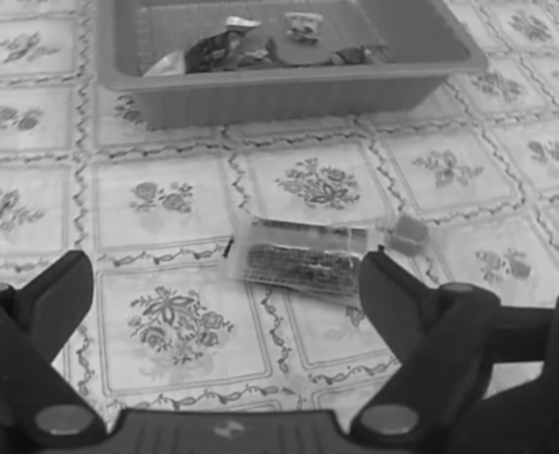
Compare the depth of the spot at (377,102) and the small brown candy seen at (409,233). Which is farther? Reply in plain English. Between the spot at (377,102) and the small brown candy seen at (409,233), the object deeper in the scene is the spot at (377,102).
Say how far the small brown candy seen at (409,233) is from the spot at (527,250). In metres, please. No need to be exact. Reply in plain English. Taking depth into account, the small brown candy seen at (409,233) and the spot at (527,250) are 0.09 m apart.
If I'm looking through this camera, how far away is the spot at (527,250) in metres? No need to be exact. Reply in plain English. Measured from the camera, the spot at (527,250) is 0.34 m away.
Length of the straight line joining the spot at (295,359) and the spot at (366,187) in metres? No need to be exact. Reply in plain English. distance from the spot at (295,359) to the spot at (366,187) is roughly 0.13 m
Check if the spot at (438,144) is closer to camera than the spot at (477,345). No.
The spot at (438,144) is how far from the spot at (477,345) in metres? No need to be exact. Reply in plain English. A straight line from the spot at (477,345) to the spot at (438,144) would be 0.33 m long.
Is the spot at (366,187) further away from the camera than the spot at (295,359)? Yes.
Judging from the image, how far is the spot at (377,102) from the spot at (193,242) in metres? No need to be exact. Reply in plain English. The vector from the spot at (377,102) to the spot at (193,242) has a length of 0.17 m.
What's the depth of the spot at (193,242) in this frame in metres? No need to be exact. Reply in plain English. Along the camera's viewing axis, the spot at (193,242) is 0.32 m out.
